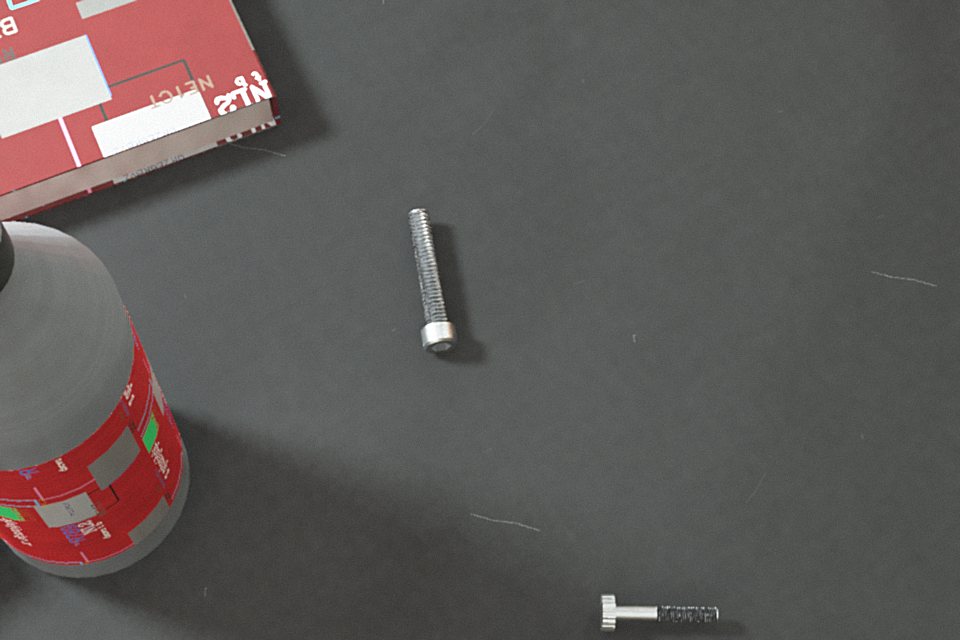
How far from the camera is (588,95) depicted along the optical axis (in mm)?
619

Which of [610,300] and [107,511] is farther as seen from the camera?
[610,300]

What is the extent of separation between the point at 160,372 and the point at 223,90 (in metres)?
0.109

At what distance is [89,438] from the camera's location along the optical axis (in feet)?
1.456

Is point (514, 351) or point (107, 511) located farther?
point (514, 351)

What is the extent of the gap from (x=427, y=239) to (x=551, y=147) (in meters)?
0.066

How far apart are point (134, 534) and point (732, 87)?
0.935 feet

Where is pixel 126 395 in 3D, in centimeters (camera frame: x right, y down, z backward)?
(-10.0, 2.1, -45.2)

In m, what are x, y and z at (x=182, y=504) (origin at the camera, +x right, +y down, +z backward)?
(-0.102, 0.063, -0.544)

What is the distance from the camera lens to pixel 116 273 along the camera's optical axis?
0.583 m

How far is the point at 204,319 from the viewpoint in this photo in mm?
576

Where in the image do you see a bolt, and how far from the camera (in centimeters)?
(650, 613), 52.4 centimeters

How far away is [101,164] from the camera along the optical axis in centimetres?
58.7

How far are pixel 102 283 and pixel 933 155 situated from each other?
0.331 metres

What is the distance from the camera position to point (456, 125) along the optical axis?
2.009 ft

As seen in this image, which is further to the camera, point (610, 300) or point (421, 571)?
point (610, 300)

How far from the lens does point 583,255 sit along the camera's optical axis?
1.933 feet

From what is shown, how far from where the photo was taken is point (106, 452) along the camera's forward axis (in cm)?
45.8
